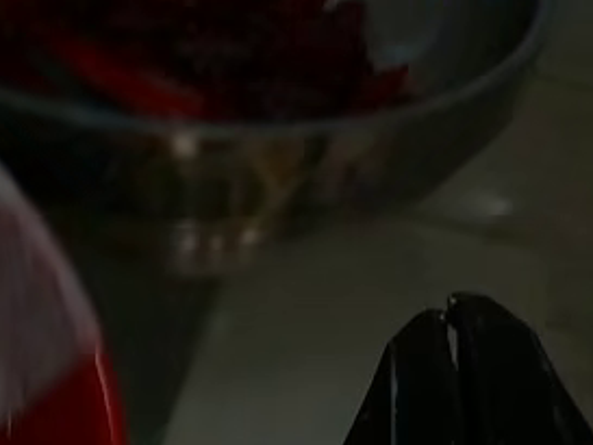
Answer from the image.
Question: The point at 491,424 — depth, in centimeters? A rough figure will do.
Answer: Depth: 8 cm.

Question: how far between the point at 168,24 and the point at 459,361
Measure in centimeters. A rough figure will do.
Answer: Roughly 17 cm in a straight line.

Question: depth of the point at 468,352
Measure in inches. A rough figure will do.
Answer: It's 3 in away.

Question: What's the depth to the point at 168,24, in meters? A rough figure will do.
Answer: Somewhere near 0.24 m.

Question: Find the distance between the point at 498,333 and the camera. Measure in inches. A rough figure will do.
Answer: The point at 498,333 sits about 4 in away.

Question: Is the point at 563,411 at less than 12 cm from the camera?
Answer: Yes.

